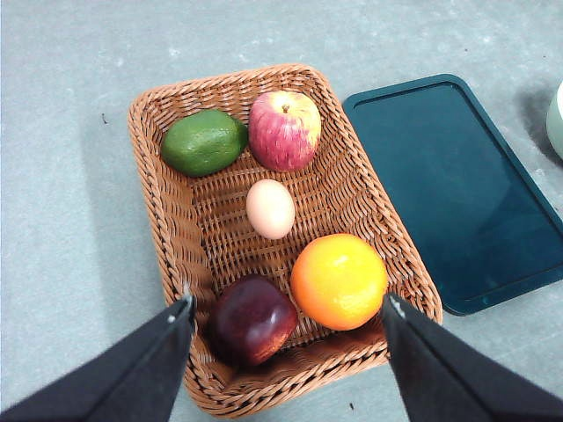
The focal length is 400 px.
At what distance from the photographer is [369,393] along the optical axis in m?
0.332

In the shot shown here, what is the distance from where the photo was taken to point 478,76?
516 millimetres

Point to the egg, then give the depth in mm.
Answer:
(269, 207), 351 mm

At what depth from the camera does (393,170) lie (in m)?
0.434

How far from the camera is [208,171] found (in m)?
0.382

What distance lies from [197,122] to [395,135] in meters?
0.224

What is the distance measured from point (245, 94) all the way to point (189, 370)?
0.269 m

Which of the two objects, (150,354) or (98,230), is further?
(98,230)

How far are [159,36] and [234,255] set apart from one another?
0.317 m

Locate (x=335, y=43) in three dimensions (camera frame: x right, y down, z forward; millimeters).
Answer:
(56, -219, 525)

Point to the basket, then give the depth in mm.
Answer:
(167, 221), 326 mm

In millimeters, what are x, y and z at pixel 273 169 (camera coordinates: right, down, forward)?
(-20, -41, 395)

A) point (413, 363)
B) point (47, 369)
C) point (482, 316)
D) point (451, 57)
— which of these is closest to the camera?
point (413, 363)

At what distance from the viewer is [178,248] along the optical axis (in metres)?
0.323

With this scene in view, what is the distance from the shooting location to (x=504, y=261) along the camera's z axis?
39.4cm

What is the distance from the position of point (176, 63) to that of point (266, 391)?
393 millimetres

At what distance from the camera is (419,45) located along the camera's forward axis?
0.535 meters

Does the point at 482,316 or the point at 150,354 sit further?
the point at 482,316

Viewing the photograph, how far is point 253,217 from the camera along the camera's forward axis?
0.356 metres
